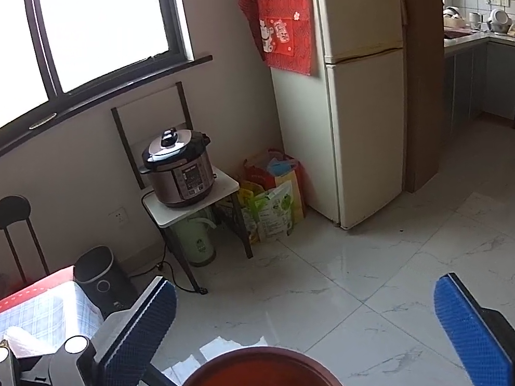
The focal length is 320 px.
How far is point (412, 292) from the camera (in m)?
1.276
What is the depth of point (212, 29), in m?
1.398
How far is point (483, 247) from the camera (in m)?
1.406
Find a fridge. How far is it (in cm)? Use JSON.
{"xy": [344, 115], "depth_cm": 130.8}
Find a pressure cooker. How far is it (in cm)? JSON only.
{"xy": [176, 162], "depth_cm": 113.6}
